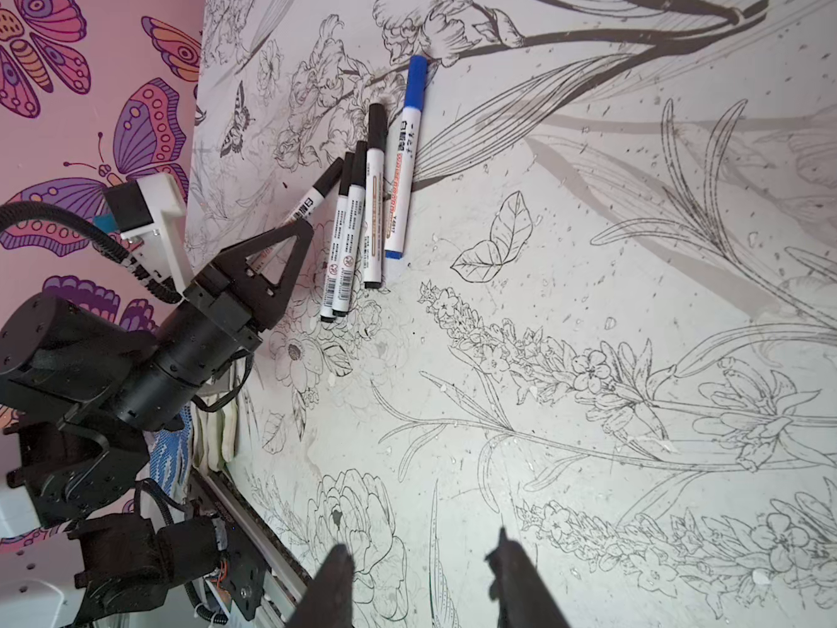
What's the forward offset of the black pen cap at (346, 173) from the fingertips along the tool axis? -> Around 12.5 inches to go.
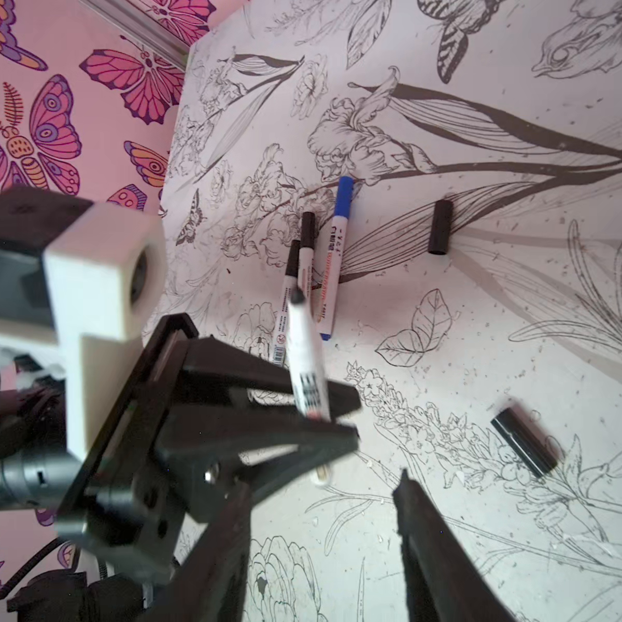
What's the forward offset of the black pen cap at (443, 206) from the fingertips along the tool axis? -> Around 7.2 inches to go.
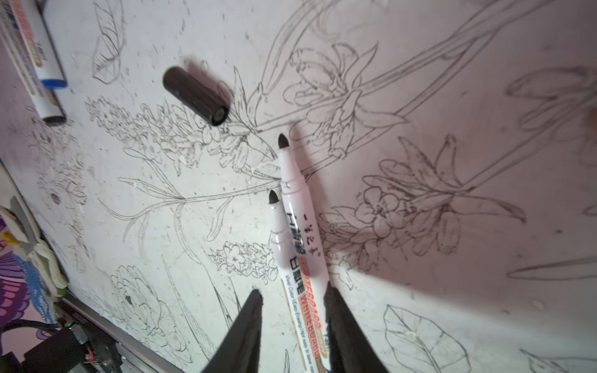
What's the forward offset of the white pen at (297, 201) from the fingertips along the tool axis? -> Around 0.8 inches to go.
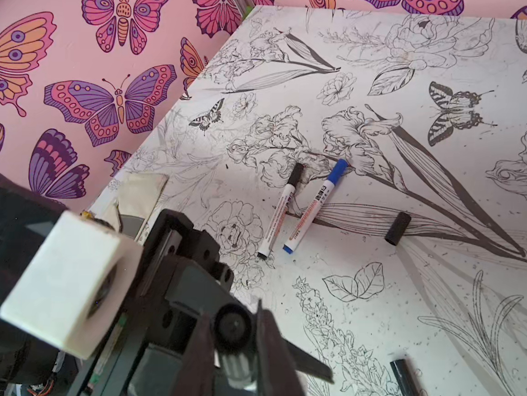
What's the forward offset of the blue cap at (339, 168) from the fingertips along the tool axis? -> Around 11.6 inches to go.
